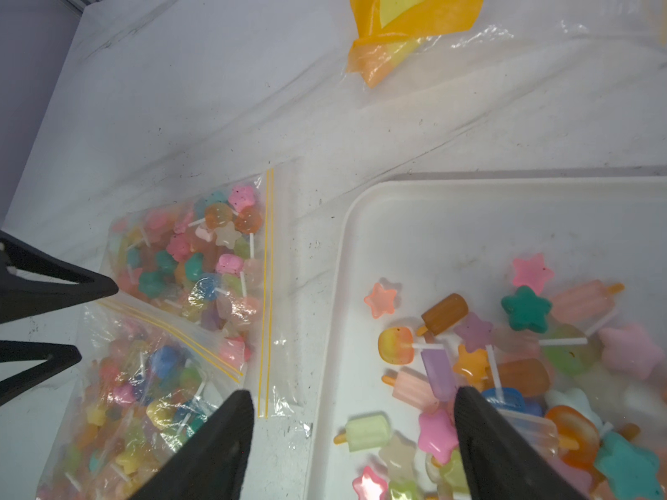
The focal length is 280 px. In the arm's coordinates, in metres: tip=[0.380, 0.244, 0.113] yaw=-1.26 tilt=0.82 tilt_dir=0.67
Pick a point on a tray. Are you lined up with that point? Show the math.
Tray: at (452, 225)
Going straight down, the gripper lands at: (400, 371)
Error right in the image ≈ 0.039 m
Error up in the image ≈ 0.086 m
Image right, in the arm's axes = (cos(yaw), sin(yaw)) = (cos(-1.26), sin(-1.26)) = (0.306, -0.952)
Image up, in the arm's axes = (-sin(yaw), cos(yaw)) = (0.952, 0.306)
Move = error right × image right + error up × image up = 0.039 × (0.306, -0.952) + 0.086 × (0.952, 0.306) = (0.094, -0.011) m
Goal = tip + move = (0.380, 0.244) + (0.094, -0.011) = (0.474, 0.233) m
Distance to move = √(0.094² + (-0.011)²) = 0.095 m
Lined up (within 0.02 m)? 0.095 ≥ 0.02, so no
